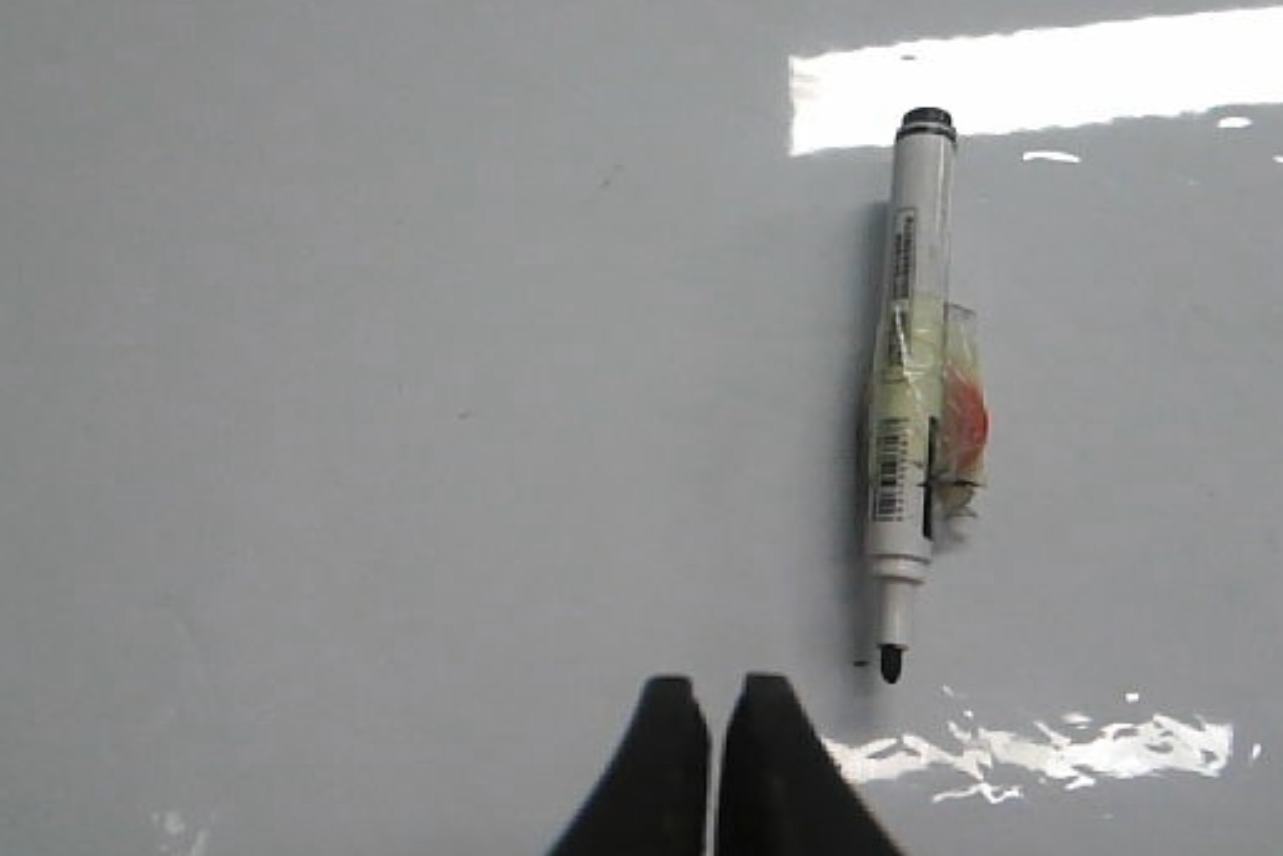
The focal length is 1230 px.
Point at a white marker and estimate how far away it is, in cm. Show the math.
Pixel: (909, 340)
Opposite edges: (886, 679), (926, 107)
Span in the image = √((926 − 886)² + (679 − 107)²) = 573 px
Physical span ≈ 13.7 cm
Distance from the camera = focal length × physical span / span in the image = 1230 × 13.7 / 573 = 29.4 cm
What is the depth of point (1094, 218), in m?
0.322
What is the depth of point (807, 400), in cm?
30.6
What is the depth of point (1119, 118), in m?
0.332
